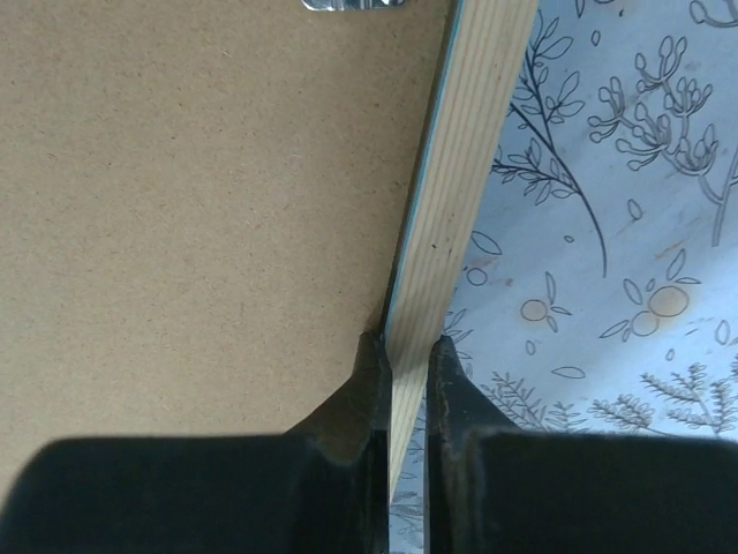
From the lens, the spot at pixel (371, 413) is about 87 mm away.
In this image, the depth of the spot at pixel (488, 274) is roughly 148 mm.
The distance between the lens and the spot at pixel (195, 375) is 173 mm.
Looking through the camera, the spot at pixel (451, 64) is about 109 mm away.
The spot at pixel (164, 349) has a depth from the camera of 168 mm.
The camera's distance to the spot at pixel (346, 277) comes out to 151 mm.
Looking through the camera, the spot at pixel (221, 24) is about 119 mm away.
